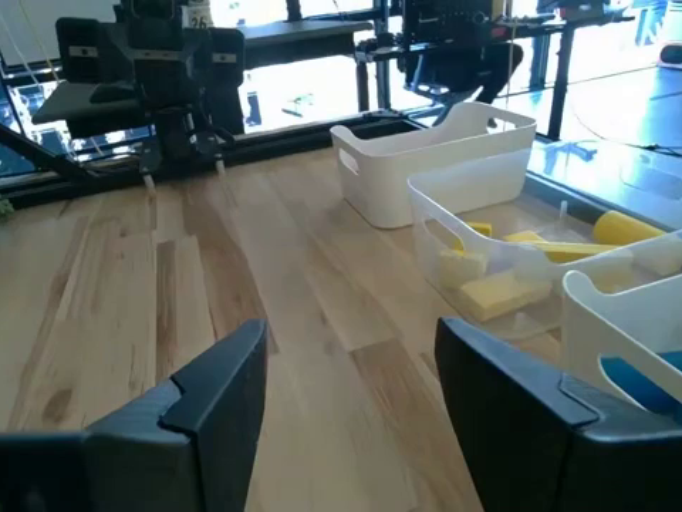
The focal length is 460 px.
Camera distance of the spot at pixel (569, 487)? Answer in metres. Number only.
0.063

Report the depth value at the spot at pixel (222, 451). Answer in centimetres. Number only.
6.9

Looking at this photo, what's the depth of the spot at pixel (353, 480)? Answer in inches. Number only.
9.4

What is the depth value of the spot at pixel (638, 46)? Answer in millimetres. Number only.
4329

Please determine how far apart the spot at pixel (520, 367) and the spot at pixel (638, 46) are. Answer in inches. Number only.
211.5

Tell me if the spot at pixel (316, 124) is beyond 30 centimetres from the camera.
yes

